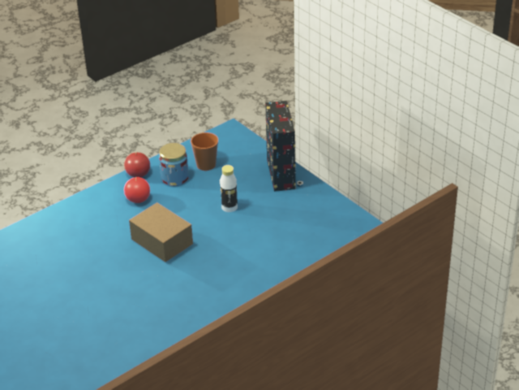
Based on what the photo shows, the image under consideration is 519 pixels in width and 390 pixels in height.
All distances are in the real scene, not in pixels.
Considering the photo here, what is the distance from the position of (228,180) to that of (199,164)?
224 mm

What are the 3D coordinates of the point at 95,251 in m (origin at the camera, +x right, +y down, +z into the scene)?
(-0.433, 0.149, 3.045)

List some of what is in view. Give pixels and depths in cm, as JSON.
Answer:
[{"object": "box", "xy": [280, 145], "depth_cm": 312.7}, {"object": "cup", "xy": [205, 150], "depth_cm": 324.9}]

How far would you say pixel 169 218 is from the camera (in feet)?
9.955

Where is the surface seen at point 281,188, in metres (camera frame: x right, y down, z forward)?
(0.062, -0.017, 3.220)

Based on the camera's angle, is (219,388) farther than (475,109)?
No

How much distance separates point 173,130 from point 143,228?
210.9cm

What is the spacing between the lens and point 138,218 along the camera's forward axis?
119.60 inches

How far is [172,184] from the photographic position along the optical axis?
3.243m

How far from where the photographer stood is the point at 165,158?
3.199 m

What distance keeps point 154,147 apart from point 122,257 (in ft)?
6.550

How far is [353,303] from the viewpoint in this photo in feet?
9.042

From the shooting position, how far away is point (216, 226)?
311.2cm

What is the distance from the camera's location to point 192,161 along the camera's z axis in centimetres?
334.4

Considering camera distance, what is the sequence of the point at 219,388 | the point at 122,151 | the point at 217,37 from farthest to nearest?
the point at 217,37 > the point at 122,151 > the point at 219,388

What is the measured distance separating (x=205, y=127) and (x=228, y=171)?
2.026m

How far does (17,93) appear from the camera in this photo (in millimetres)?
5343
